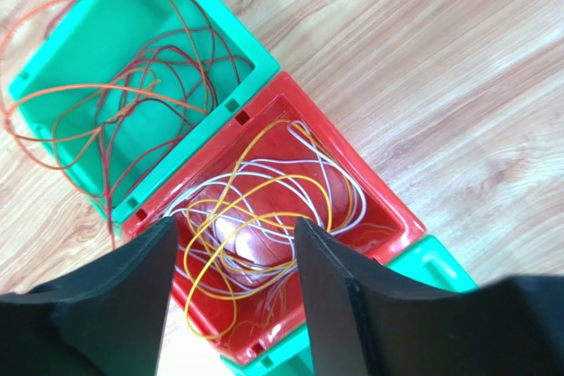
Right now, the red plastic bin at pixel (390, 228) is 10.6 centimetres from the gripper tips.
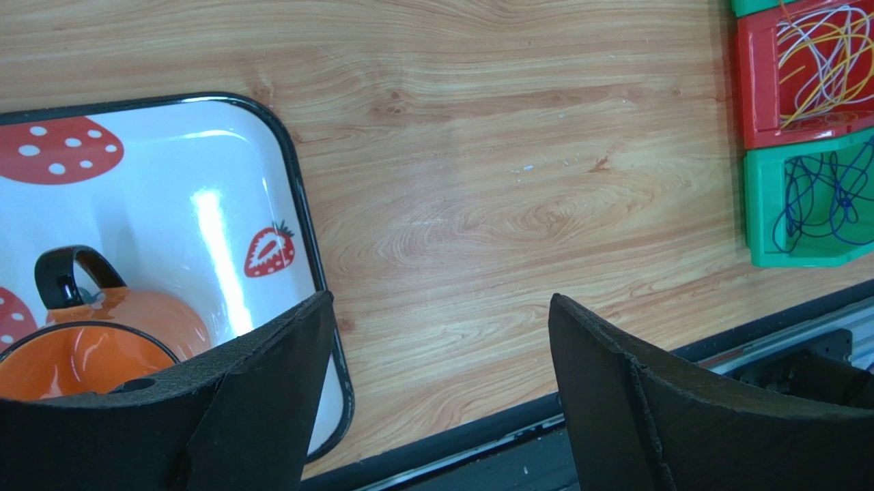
Right now, the strawberry-print tray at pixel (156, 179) is 23.4 centimetres from the gripper tips.
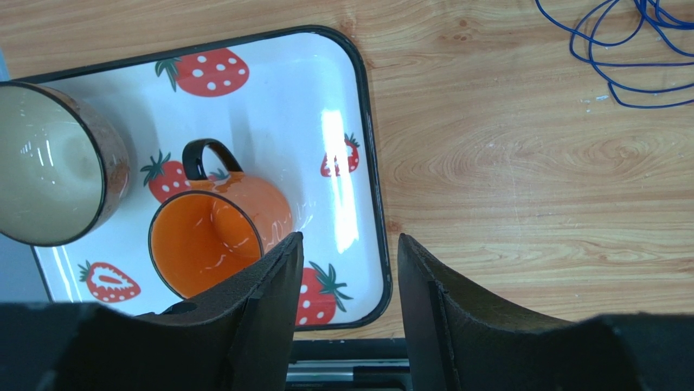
Right now, the orange mug is 21.4 centimetres from the gripper tips.
